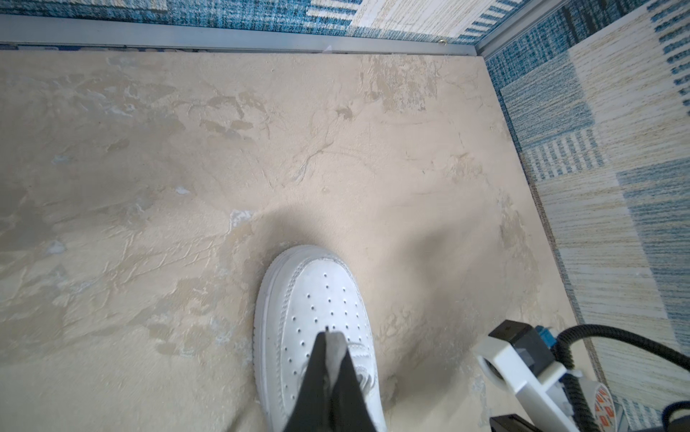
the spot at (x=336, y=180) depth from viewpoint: 10.2 inches
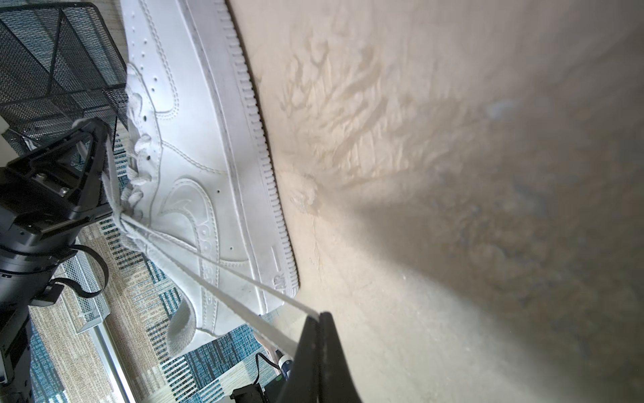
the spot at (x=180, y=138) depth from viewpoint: 5.9 inches
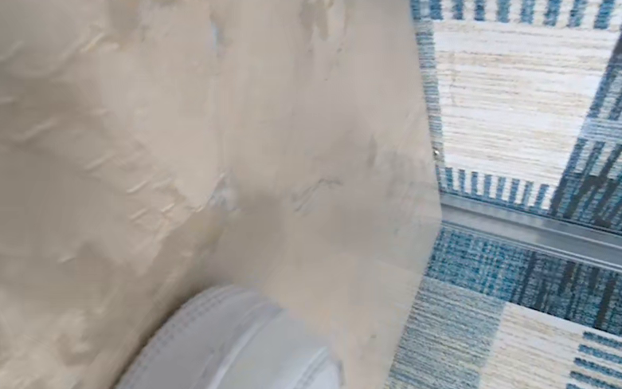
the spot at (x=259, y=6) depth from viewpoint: 6.8 inches
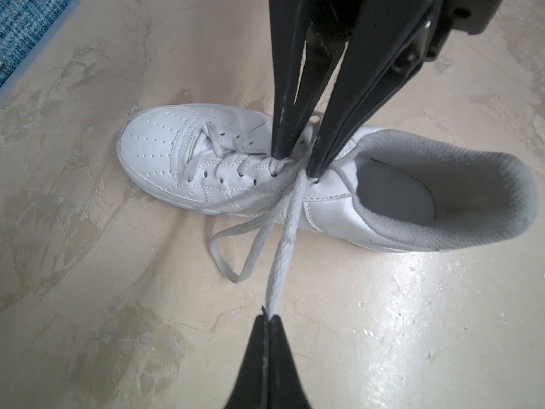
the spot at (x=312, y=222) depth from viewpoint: 5.6 inches
